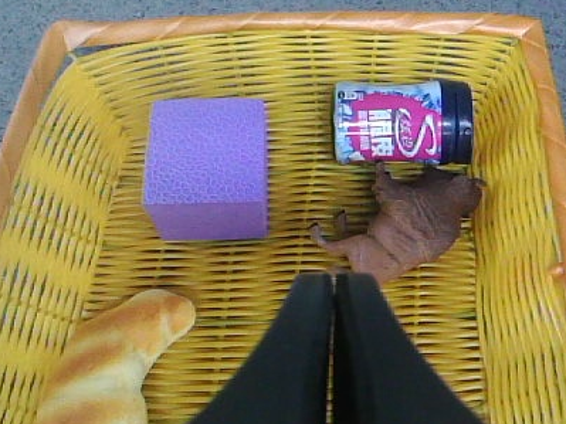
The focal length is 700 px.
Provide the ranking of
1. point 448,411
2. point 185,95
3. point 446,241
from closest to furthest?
point 448,411
point 446,241
point 185,95

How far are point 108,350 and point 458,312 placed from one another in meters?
0.180

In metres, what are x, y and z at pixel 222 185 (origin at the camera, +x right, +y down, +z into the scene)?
(-0.031, -0.014, 0.356)

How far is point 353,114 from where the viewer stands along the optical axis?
38.4cm

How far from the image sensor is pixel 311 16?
39.8 cm

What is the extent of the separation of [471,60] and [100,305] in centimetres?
25.2

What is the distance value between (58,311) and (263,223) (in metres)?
0.114

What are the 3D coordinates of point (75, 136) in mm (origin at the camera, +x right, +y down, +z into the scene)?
(-118, -43, 407)

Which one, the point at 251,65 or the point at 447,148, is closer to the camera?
the point at 447,148

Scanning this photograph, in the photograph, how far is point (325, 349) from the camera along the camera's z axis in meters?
0.090

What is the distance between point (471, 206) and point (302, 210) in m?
0.097

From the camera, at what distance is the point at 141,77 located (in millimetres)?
419

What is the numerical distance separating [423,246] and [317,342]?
285mm

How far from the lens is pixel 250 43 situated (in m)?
0.406

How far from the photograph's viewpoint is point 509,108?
0.386 metres

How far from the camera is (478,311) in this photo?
372 mm

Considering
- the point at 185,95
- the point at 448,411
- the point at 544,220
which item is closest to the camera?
the point at 448,411

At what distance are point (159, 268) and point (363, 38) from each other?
6.93 inches

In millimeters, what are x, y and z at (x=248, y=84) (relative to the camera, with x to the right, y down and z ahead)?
(-21, -78, 424)

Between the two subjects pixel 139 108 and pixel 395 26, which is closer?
pixel 395 26

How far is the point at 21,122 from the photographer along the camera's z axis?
0.382m

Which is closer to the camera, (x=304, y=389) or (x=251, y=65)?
(x=304, y=389)

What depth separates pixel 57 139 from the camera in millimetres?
395
